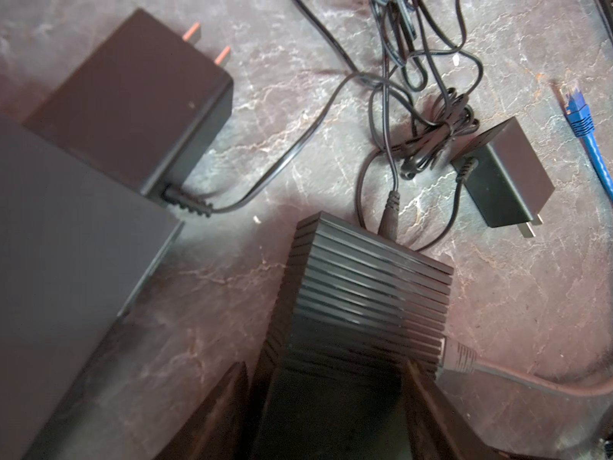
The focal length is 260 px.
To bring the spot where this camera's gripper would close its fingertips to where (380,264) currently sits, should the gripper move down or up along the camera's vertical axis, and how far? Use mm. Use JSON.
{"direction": "up", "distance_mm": 38}

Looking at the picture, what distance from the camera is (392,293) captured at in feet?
0.313

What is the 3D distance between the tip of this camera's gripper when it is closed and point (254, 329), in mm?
33

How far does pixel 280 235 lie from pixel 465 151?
0.395 ft

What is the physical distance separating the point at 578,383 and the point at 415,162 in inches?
7.37

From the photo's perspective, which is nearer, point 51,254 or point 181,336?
point 51,254

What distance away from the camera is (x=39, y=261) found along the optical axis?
70 mm

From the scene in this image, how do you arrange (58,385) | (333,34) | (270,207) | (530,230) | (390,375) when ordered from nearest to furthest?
(58,385), (390,375), (270,207), (333,34), (530,230)

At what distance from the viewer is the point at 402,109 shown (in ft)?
0.487

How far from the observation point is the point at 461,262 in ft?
0.482

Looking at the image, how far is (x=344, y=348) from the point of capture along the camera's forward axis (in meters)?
0.089

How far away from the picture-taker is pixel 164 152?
0.083m

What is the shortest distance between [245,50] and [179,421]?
0.146m

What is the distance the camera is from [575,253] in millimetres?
184

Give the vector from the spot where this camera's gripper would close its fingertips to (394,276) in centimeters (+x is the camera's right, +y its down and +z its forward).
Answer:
(2.8, -3.4, 0.2)

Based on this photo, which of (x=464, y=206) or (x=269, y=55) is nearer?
(x=269, y=55)

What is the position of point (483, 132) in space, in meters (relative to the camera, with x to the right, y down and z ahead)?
(0.111, -0.057, 0.153)

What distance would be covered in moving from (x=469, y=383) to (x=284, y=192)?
0.138 metres

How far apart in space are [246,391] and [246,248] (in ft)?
0.162

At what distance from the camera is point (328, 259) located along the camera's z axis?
0.292ft

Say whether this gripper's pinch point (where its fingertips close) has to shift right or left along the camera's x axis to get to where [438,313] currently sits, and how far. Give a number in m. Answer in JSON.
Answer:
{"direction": "right", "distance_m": 0.048}

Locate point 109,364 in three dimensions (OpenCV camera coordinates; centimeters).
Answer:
(-6.6, 4.2, 9.2)

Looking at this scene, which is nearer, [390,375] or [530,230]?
[390,375]

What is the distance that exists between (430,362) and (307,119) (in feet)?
0.378

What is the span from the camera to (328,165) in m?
0.128

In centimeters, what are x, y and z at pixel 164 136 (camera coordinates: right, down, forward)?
(-4.4, -2.7, 8.4)

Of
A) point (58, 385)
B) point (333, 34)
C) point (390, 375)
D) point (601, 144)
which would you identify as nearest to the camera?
point (58, 385)
